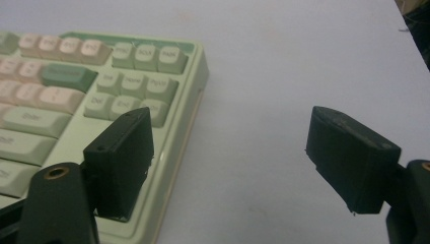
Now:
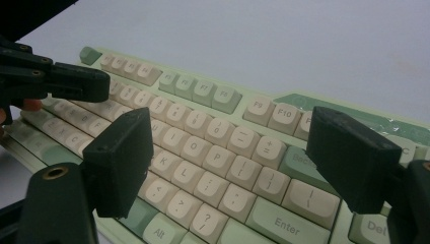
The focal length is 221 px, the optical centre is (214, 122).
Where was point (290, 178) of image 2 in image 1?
[44, 86]
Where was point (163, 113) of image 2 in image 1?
out of view
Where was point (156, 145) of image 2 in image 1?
out of view
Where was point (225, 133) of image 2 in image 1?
out of view
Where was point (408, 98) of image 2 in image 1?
[176, 33]
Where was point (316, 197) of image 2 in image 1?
[59, 92]
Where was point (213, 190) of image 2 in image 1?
out of view
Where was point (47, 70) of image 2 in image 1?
out of view
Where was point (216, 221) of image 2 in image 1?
out of view
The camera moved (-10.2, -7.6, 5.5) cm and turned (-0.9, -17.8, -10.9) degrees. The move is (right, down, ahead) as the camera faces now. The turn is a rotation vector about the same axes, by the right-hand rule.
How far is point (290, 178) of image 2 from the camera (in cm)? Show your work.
In image 1: (44, 86)
Lens distortion: small
Corrected for the turn = (44, 86) rotated by (0.9, 17.8, 10.9) degrees = (142, 67)
Shift in x = 142 - 290 = -148 px
Pixels from centre = 142 - 214 = -72 px
Depth = (focal length × move right - pixels from centre × move ahead) / shift = (221 × (-10.2) - (-72) × 5.5) / (-148) = (-2254.2 - (-396)) / (-148) = -1858.2 / (-148) = 12.6 cm
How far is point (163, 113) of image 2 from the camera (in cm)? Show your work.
In image 1: out of view, so can't triangulate
Depth by eye ≈ 17.1 cm
